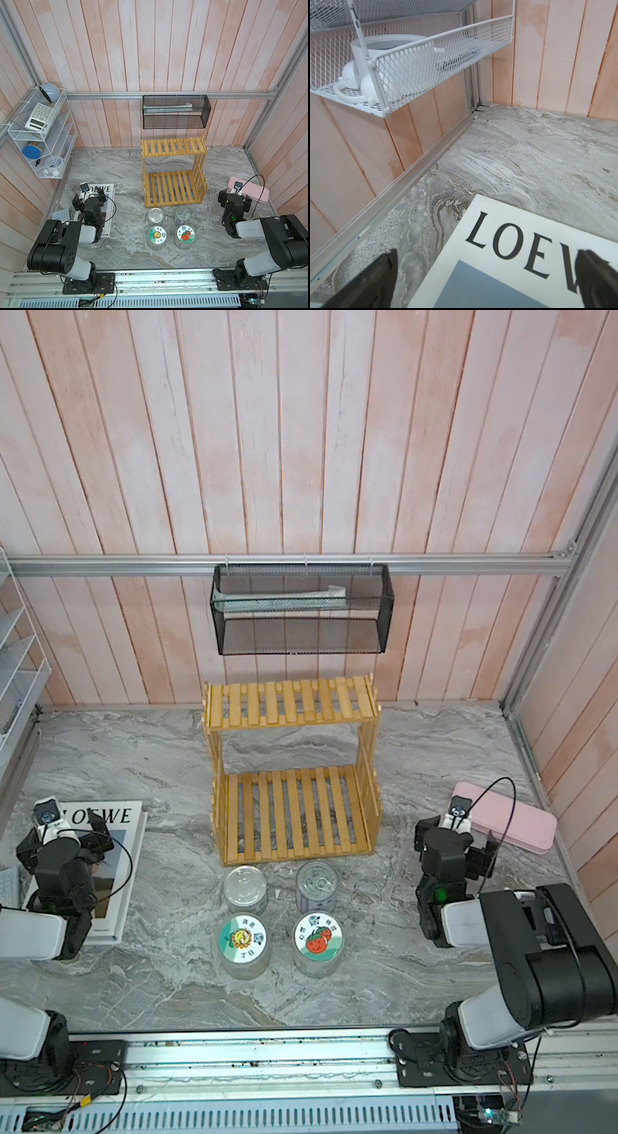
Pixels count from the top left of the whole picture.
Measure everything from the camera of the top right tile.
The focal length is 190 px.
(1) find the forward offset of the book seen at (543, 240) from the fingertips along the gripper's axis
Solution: Close to 52 millimeters.
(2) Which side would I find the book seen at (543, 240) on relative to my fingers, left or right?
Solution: Easy: right.
